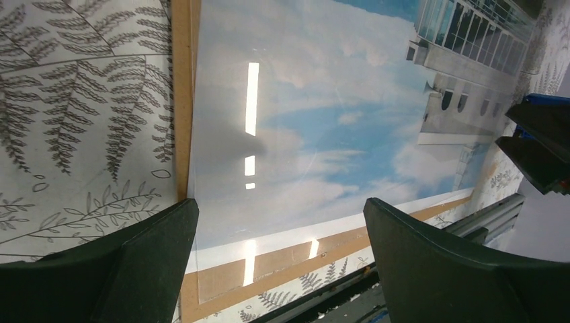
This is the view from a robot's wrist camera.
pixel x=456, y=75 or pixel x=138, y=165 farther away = pixel x=456, y=75
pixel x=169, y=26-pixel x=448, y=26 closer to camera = pixel x=169, y=26
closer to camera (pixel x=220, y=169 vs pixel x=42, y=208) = pixel x=42, y=208
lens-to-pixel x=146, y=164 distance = 5 in
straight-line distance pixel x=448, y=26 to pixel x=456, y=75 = 2 in
